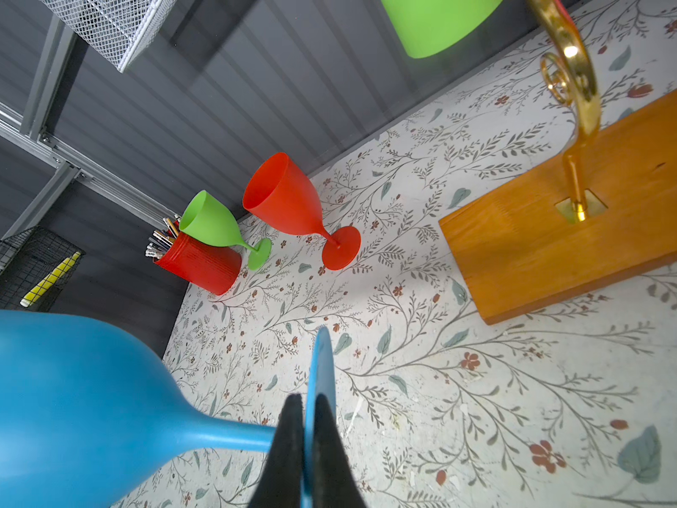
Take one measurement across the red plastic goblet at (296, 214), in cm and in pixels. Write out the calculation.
Physical size ≈ 18.4 cm
Edge pixels: (256, 171), (345, 266)
Apparent size = √((345 - 256)² + (266 - 171)²) = 130 px
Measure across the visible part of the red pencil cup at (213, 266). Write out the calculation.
Physical size ≈ 14.8 cm
Edge pixels: (172, 246), (236, 278)
Apparent size = √((236 - 172)² + (278 - 246)²) = 72 px
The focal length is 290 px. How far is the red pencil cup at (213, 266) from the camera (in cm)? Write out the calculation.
Depth = focal length × physical size / apparent size = 290 × 14.8 / 72 = 59.6 cm
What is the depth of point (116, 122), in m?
0.628
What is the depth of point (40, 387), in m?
0.090
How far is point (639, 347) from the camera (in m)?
0.199
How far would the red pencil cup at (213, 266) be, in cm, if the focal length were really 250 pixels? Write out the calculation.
Depth = focal length × physical size / apparent size = 250 × 14.8 / 72 = 51.4 cm
